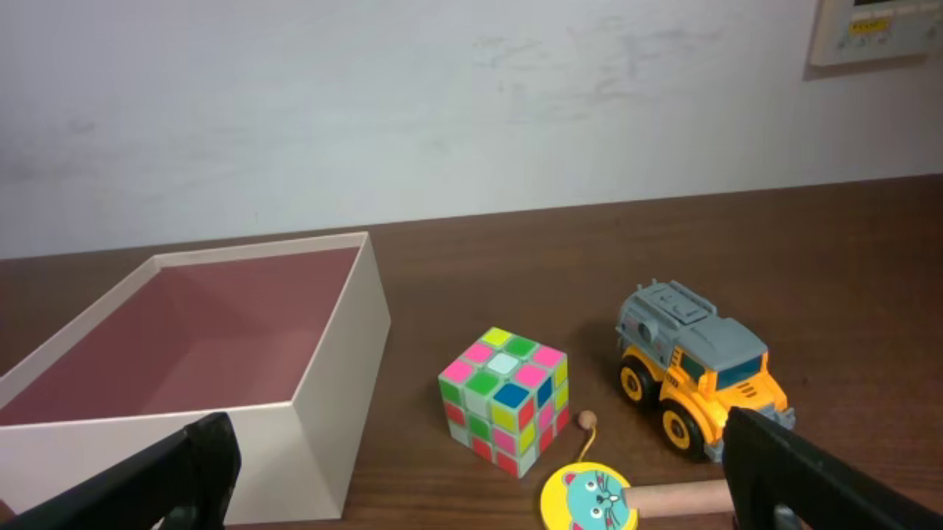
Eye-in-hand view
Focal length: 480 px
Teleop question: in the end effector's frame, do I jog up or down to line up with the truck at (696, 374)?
Down

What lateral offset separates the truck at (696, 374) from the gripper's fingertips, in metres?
0.125 m to the right

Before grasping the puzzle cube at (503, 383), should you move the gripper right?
Yes

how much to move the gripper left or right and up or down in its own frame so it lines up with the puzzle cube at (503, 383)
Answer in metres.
0.019 m to the right, 0.103 m down

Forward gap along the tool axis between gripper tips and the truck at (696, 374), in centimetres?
14.2 cm

